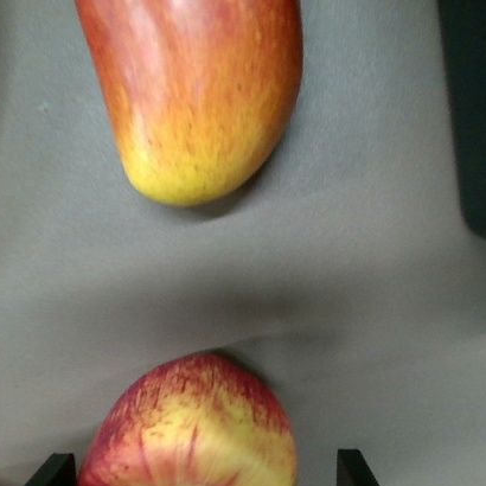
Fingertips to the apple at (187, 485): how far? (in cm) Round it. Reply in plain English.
approx 4 centimetres
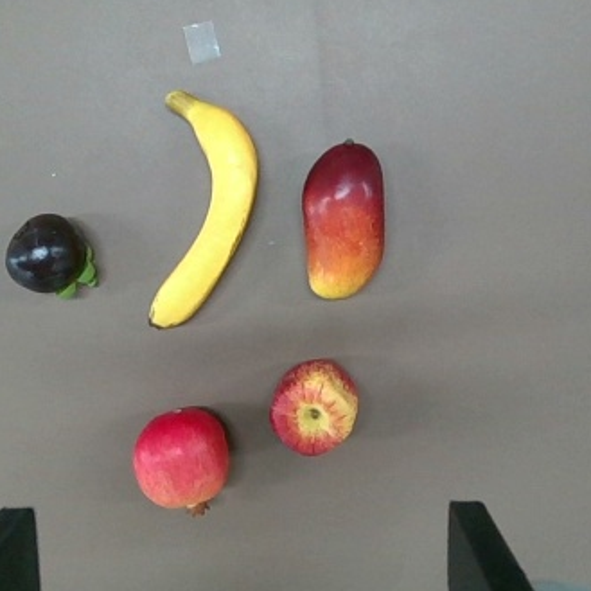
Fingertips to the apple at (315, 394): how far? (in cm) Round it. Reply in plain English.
approx 38 centimetres
